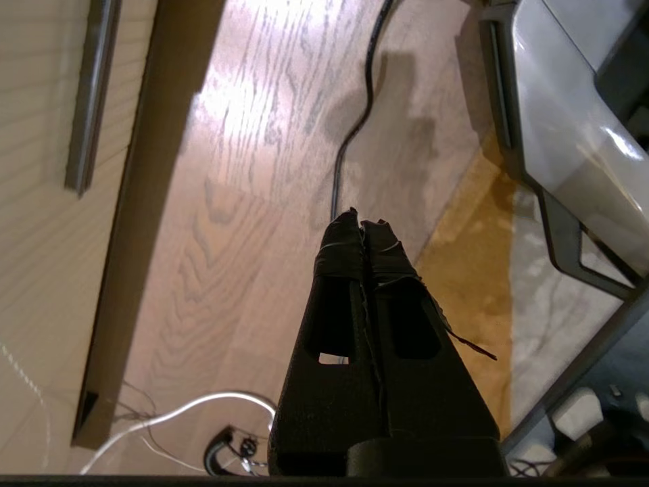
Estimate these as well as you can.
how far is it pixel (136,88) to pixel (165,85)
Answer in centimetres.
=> Roughly 11.7 cm
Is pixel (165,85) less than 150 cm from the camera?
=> Yes
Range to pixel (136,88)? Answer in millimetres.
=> Roughly 500 mm
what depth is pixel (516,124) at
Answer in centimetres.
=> Roughly 41.5 cm
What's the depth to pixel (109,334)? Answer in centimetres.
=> Roughly 82.0 cm
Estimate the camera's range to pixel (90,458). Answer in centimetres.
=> Roughly 98.3 cm
